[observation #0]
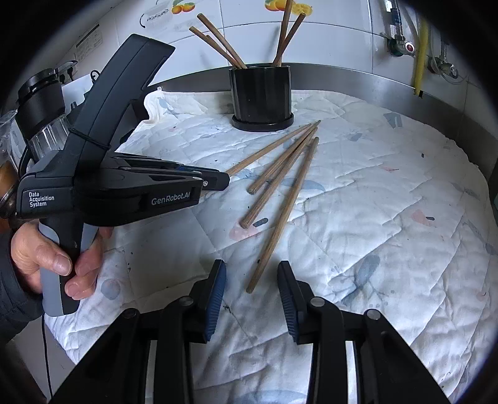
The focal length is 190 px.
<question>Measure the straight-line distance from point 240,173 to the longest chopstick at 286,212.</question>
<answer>~8.0 cm</answer>
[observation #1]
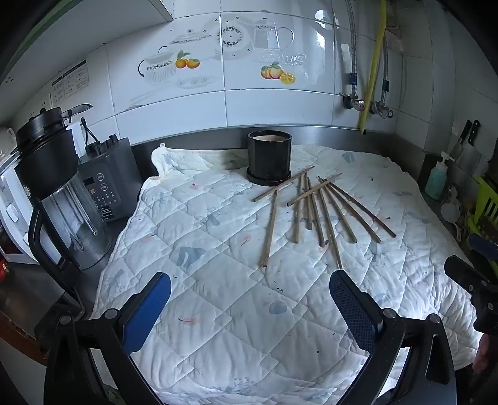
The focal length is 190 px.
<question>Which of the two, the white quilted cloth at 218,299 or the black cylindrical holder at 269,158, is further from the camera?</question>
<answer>The more distant is the black cylindrical holder.</answer>
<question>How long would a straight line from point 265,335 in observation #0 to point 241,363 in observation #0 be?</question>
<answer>Around 2.2 cm, point to point.</answer>
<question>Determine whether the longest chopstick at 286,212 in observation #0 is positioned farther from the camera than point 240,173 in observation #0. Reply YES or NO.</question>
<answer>NO.</answer>
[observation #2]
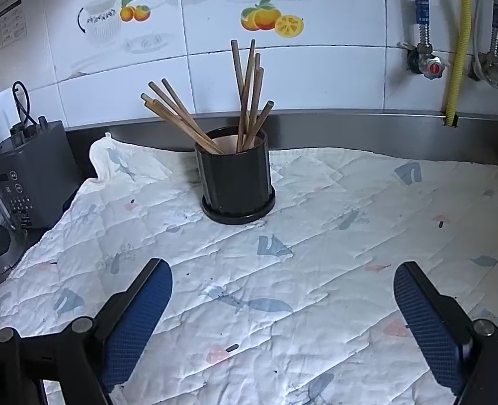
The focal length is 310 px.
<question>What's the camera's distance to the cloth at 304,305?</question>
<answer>Estimated at 31.1 cm.</answer>
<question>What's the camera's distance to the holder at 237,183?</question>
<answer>It's 40.9 cm away.</answer>
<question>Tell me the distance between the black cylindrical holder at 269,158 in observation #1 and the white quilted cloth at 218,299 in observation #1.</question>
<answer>About 31.0 cm.</answer>
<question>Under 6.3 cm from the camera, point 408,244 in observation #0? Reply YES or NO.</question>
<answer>NO.</answer>
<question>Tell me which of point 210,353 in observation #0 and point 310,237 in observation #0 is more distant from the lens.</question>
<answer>The more distant is point 310,237 in observation #0.</answer>
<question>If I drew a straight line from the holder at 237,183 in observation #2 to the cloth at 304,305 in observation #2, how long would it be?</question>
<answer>Looks like 18.3 cm.</answer>
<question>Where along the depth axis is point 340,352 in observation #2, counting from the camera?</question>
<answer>It's 25.6 cm away.</answer>
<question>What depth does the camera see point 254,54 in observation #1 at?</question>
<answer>Depth: 37.4 cm.</answer>
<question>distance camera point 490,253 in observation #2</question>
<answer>30.5 cm from the camera.</answer>
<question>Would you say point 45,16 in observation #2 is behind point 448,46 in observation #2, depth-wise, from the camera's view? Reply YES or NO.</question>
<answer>YES.</answer>
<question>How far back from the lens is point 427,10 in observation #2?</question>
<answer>It's 32.3 cm away.</answer>
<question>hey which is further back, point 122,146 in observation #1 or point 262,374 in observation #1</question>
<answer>Point 122,146 in observation #1 sits farther back.</answer>
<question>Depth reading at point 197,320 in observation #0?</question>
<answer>Estimated at 6.9 cm.</answer>
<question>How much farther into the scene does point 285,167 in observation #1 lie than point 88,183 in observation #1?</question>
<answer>Roughly 14.1 cm farther from the camera.</answer>
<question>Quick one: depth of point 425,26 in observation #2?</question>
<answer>Approximately 34.0 cm.</answer>
